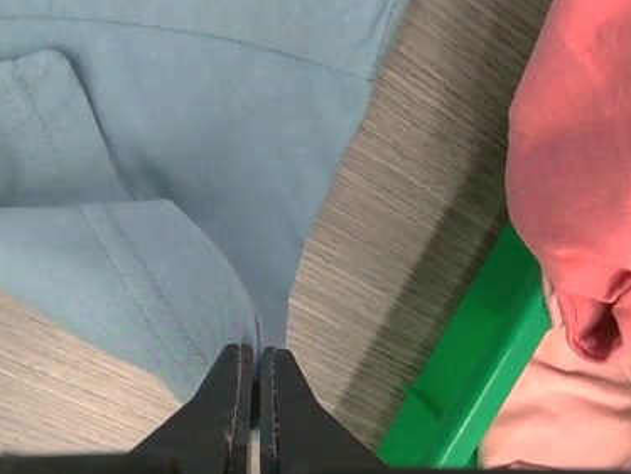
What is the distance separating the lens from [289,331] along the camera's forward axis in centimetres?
26.7

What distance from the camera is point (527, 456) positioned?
296 mm

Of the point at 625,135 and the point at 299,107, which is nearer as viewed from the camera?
the point at 625,135

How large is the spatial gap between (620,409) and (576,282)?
0.125 m

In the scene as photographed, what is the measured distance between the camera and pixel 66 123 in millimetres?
223

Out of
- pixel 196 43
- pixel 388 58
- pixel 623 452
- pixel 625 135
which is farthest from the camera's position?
pixel 623 452

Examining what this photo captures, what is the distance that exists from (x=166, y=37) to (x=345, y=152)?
7.8 centimetres

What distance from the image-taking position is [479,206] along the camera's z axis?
0.278 metres

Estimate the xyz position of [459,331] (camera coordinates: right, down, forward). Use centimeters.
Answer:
(5.8, 3.8, 26.9)

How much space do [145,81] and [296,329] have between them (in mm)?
112

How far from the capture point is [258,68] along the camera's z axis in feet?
0.787

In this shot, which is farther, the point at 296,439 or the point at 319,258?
the point at 319,258

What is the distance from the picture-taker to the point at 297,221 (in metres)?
0.255

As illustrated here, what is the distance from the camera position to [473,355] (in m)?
0.248

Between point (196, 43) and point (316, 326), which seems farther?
point (316, 326)

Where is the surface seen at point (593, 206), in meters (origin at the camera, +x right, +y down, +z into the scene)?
(0.079, -0.008, 0.195)

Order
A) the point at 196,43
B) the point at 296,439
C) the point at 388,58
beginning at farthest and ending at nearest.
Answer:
the point at 388,58, the point at 196,43, the point at 296,439

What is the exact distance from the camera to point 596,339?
220 mm

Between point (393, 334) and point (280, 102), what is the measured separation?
0.352 ft

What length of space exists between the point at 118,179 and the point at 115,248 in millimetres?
31

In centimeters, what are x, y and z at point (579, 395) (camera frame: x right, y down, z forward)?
(11.6, 7.0, 29.4)

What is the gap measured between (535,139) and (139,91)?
0.133 meters

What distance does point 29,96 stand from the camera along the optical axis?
21.9cm
